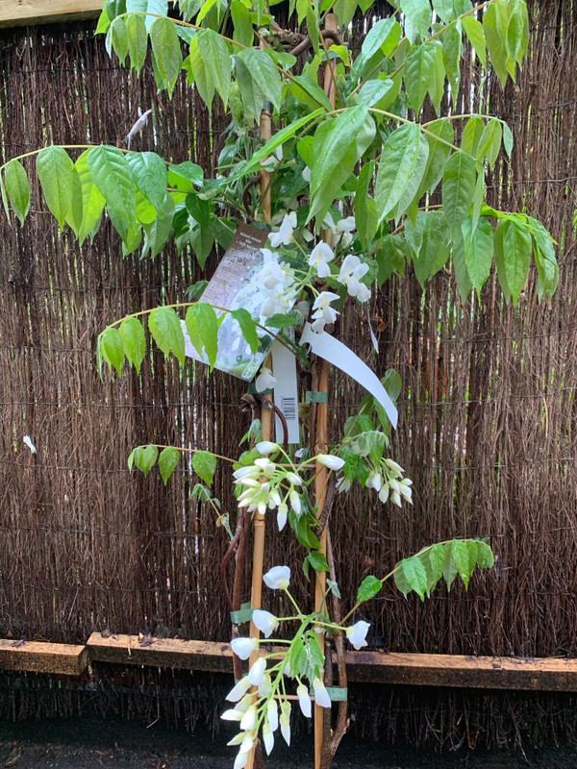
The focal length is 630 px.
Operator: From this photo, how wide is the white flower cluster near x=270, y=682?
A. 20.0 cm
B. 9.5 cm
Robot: B. 9.5 cm
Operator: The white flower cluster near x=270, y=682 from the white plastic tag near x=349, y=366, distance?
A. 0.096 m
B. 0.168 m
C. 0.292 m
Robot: C. 0.292 m
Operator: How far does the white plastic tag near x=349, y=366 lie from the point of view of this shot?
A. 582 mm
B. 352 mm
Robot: A. 582 mm
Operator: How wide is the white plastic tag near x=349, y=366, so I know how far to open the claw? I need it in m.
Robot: 0.020 m.
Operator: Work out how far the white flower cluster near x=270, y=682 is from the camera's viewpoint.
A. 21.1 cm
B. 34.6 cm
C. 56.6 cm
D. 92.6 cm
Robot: C. 56.6 cm
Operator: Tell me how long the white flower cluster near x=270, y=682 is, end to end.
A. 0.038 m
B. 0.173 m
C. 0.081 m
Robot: B. 0.173 m
